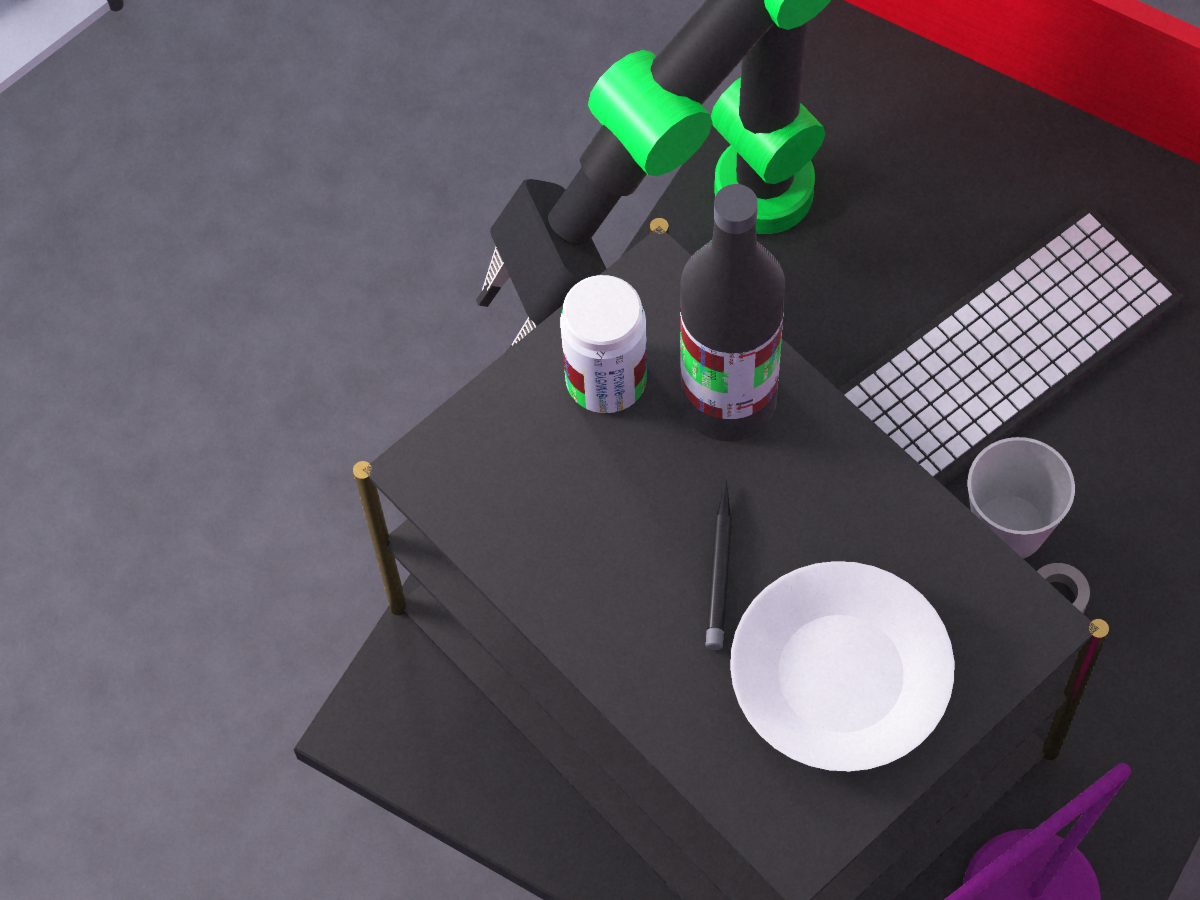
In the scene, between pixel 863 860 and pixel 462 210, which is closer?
pixel 863 860

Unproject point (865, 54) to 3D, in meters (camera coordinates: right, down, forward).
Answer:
(0.258, -0.385, 2.540)

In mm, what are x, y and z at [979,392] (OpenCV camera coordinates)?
(344, -52, 2364)

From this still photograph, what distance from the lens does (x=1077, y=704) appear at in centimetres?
210.6

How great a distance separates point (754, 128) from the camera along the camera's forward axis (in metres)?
2.330

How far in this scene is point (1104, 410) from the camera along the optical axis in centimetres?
236.9

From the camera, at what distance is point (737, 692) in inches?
76.10

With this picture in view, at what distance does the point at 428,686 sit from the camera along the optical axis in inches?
89.50

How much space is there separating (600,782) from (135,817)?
872mm

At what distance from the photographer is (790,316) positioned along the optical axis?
7.936 ft

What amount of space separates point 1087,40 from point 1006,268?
0.730 feet

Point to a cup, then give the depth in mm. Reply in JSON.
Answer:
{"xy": [1020, 491], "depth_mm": 2322}

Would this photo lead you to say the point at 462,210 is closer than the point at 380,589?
No

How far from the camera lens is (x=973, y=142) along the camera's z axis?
2.494 m

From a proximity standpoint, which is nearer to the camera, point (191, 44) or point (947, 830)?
point (947, 830)

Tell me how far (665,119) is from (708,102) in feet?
3.856

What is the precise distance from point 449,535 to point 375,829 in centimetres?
95.9

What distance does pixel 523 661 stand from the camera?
2.122 m

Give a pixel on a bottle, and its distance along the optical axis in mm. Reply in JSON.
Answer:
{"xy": [731, 324], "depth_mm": 1874}
